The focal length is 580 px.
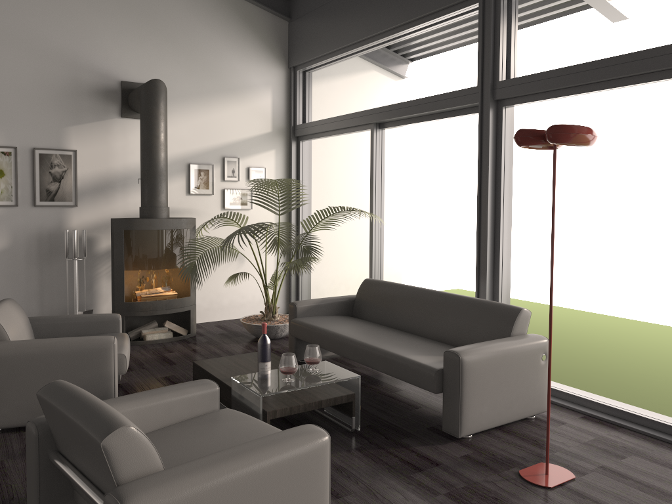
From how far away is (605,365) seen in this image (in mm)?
5079

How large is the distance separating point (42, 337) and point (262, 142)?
3.60m

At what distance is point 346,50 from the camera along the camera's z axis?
6.24m

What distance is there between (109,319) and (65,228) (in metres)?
1.96

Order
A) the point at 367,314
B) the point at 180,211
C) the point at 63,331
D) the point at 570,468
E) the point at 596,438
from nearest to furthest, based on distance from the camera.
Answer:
1. the point at 570,468
2. the point at 596,438
3. the point at 63,331
4. the point at 367,314
5. the point at 180,211

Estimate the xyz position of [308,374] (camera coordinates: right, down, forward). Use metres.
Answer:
(-0.17, 0.89, 3.59)

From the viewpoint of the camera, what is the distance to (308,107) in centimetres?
726

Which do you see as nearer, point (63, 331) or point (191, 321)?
point (63, 331)

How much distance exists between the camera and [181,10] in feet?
21.2

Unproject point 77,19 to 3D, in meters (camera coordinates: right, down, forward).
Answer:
(-2.62, -2.13, 5.90)

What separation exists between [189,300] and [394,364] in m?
2.90

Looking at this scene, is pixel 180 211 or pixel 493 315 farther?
pixel 180 211

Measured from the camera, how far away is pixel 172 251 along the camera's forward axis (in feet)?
19.0

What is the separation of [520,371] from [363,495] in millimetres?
1404

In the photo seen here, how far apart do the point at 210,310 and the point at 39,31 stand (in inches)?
134

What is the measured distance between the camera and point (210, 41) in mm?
6673

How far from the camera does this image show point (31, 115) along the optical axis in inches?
225

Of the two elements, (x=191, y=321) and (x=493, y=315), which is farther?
(x=191, y=321)

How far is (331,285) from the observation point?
7730mm

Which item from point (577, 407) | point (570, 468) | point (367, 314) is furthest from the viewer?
point (367, 314)

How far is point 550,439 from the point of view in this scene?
137 inches

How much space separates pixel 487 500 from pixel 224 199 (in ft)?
15.9

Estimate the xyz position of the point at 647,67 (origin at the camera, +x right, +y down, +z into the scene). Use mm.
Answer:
(1896, -988, 3542)
